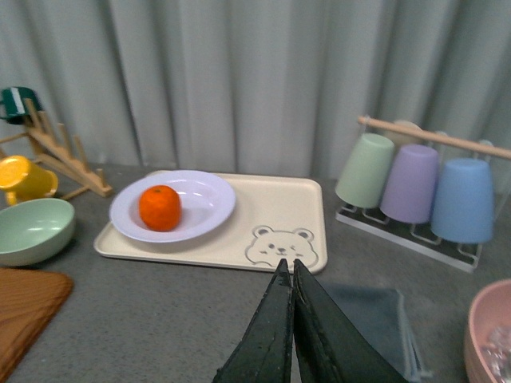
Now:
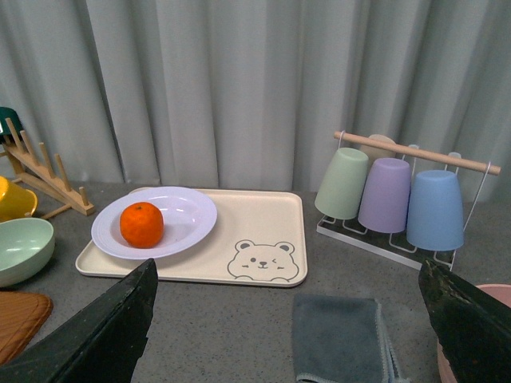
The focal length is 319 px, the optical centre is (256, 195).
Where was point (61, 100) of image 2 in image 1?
[80, 81]
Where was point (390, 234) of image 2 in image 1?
[412, 225]
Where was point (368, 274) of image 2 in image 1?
[389, 264]
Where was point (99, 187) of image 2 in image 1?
[116, 169]
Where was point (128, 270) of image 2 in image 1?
[147, 252]
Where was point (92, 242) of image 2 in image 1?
[111, 224]
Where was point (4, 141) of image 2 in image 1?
[23, 122]
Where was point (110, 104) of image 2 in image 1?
[129, 85]
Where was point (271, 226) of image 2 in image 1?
[289, 212]
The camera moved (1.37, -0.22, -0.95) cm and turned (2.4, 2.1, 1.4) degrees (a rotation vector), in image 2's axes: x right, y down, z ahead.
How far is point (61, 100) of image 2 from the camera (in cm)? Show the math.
In image 1: (80, 81)
Lens distortion: small
With the camera's turn undone = (80, 81) rotated by (-2.4, -2.1, -1.4) degrees = (64, 98)
Disparity in x = 64 − 61 = 3 px, too small to triangulate
Depth ≈ 66.5 cm
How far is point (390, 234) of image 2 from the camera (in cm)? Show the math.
In image 1: (412, 225)
Lens distortion: small
With the camera's turn undone = (412, 225) rotated by (-2.4, -2.1, -1.4) degrees = (399, 234)
Disparity in x = 399 − 390 = 9 px, too small to triangulate
Depth ≈ 58.1 cm
